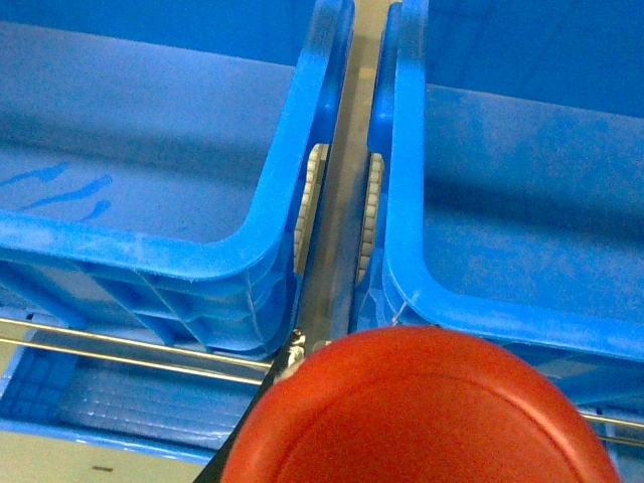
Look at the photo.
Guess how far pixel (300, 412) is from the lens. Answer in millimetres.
58 mm
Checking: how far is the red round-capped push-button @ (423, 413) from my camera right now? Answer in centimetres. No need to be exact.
6 cm
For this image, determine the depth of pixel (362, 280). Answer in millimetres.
286 mm
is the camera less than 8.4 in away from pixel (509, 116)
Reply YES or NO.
NO
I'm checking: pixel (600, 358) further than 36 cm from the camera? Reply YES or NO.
NO
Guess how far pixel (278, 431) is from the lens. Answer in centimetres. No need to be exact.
6 cm
